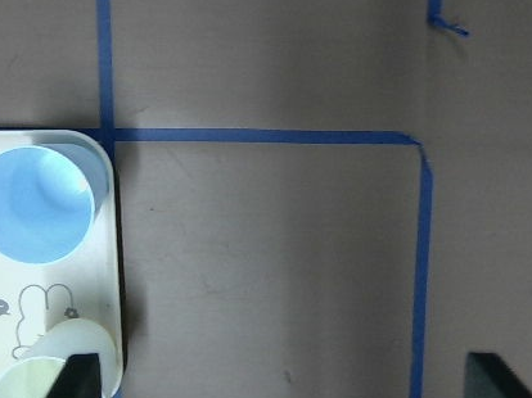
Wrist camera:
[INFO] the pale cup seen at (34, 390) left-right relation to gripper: left
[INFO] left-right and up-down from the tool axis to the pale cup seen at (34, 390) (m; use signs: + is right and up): (-0.17, -0.15)
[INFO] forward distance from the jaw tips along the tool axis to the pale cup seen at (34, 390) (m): 0.26
